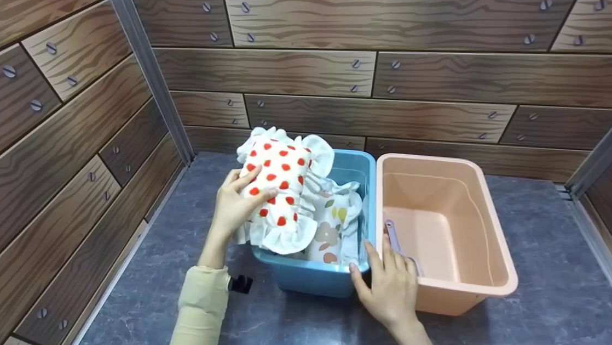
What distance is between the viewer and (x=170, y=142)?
951 mm

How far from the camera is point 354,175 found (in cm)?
78.0

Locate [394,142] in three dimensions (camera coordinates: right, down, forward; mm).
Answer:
(257, -88, 876)

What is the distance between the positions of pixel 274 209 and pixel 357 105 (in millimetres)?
432

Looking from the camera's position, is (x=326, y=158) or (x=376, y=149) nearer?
(x=326, y=158)

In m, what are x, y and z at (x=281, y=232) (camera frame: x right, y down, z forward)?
(-0.042, 0.104, 0.509)

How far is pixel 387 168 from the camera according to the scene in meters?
0.73

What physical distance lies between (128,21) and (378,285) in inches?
31.73

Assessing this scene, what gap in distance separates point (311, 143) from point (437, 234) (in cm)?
40.6

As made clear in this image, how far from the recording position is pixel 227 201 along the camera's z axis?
1.598 feet

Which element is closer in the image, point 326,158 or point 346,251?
point 326,158

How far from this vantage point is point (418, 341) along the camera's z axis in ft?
1.44

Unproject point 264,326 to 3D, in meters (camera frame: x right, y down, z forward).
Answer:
(-0.086, 0.323, 0.617)

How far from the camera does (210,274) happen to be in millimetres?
449

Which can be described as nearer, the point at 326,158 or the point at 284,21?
the point at 326,158

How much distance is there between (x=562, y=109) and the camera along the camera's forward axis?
73.7 centimetres

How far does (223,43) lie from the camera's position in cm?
74.4

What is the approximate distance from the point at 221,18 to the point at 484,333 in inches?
34.84

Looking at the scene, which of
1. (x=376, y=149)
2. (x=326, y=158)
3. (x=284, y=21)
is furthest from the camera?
(x=376, y=149)

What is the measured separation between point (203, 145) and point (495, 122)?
86.7 cm

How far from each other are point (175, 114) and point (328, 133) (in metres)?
0.48

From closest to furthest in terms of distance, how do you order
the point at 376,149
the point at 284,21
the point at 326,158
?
1. the point at 326,158
2. the point at 284,21
3. the point at 376,149

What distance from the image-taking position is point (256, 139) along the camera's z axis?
23.23 inches
